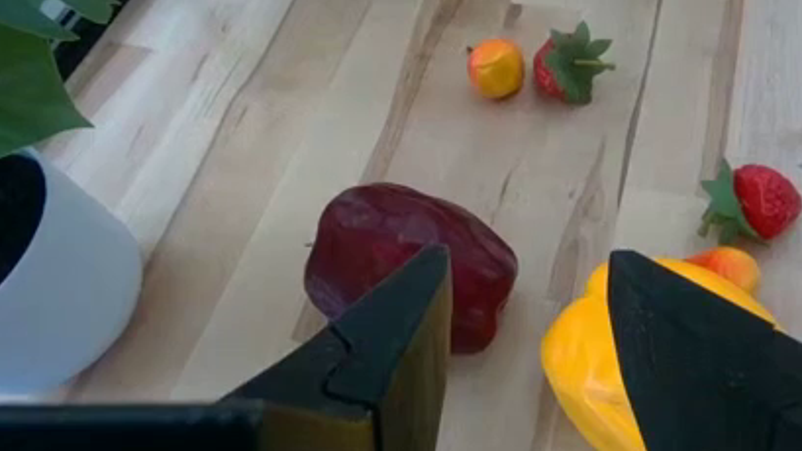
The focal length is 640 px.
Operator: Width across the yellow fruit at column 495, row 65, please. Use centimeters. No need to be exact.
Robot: 3 centimeters, roughly.
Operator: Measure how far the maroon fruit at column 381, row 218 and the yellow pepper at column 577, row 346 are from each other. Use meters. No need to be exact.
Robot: About 0.09 meters.
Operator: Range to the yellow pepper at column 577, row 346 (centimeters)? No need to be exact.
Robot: Close to 21 centimeters.
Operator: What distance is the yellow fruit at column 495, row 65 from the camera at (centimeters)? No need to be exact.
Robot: 33 centimeters.
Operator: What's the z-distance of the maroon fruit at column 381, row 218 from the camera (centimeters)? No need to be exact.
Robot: The camera is 24 centimeters from the maroon fruit at column 381, row 218.
